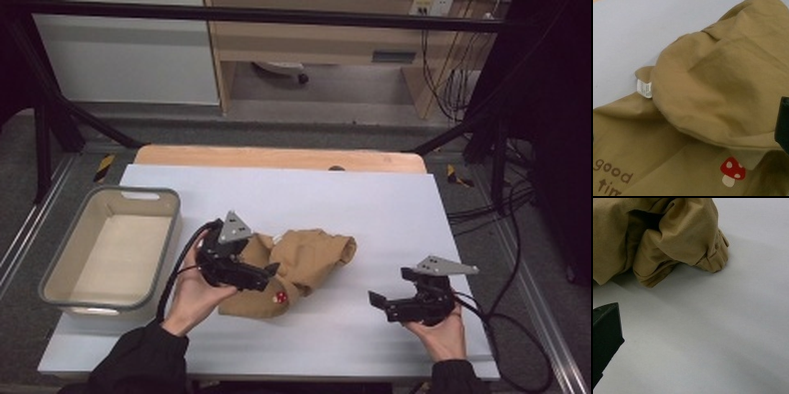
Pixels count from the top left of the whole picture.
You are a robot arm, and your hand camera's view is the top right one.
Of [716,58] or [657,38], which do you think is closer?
[716,58]

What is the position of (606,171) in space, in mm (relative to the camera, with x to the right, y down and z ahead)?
(-88, 77, 198)

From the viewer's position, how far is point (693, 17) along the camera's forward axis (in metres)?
0.352

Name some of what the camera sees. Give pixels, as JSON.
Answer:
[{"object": "small white label", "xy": [643, 88]}]

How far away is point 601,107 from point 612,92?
3.9 centimetres

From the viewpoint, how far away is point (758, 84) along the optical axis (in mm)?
156

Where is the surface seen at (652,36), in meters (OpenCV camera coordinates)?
(-0.062, -0.101, 0.317)

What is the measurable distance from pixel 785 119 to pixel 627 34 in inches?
11.41

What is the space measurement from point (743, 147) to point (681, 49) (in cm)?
11.8

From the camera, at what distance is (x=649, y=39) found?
0.311 meters

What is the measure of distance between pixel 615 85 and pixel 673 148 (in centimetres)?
11.8

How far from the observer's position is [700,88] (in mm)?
186

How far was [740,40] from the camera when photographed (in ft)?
0.556

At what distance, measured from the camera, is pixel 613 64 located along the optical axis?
0.277 metres

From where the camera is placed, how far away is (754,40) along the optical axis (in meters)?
0.169

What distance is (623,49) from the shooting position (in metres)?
0.295

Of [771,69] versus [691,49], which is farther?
[691,49]
